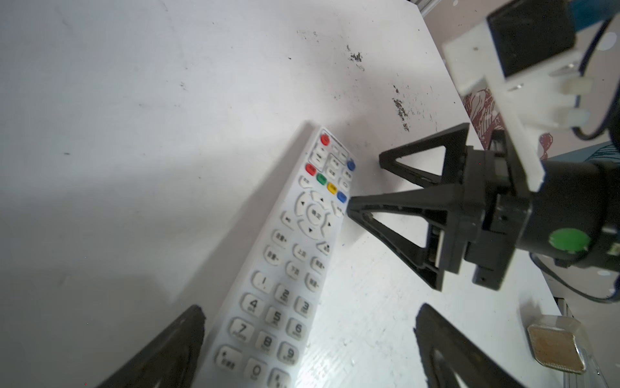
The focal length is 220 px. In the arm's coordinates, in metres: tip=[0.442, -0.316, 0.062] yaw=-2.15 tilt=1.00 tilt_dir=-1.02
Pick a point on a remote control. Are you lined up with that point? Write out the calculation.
Remote control: at (285, 268)
Where the gripper would land if lowered straight down: (278, 311)
Offset right in the image ≈ 0.004 m
Offset up in the image ≈ 0.020 m
Image right, in the arm's axes = (cos(yaw), sin(yaw)) = (cos(-2.15), sin(-2.15)) = (-0.547, -0.837)
Image up, in the arm's axes = (-sin(yaw), cos(yaw)) = (0.837, -0.547)
Move = offset right · image right + offset up · image up = 0.004 · (-0.547, -0.837) + 0.020 · (0.837, -0.547) = (0.015, -0.014) m
New position = tip + move = (0.442, -0.316) + (0.015, -0.014) = (0.457, -0.330) m
Length of the move = √(0.015² + (-0.014)²) = 0.021 m
Lined up (within 0.02 m)? 0.021 ≥ 0.02, so no
